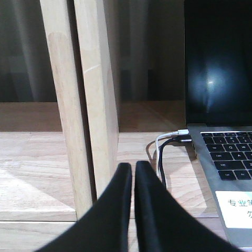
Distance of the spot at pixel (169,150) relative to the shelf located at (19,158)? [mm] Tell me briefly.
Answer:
About 226 mm apart.
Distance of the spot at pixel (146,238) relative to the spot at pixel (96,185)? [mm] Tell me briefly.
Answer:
About 232 mm apart.
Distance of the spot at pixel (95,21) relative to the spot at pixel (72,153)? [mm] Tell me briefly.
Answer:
About 129 mm apart.
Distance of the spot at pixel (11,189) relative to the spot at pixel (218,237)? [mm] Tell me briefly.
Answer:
About 327 mm apart.
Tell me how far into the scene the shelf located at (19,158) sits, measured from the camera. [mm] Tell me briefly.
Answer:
396 mm or so.
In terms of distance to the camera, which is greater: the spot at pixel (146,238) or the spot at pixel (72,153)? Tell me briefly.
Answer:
The spot at pixel (72,153) is more distant.
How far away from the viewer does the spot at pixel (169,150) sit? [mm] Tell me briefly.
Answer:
Depth: 402 mm.
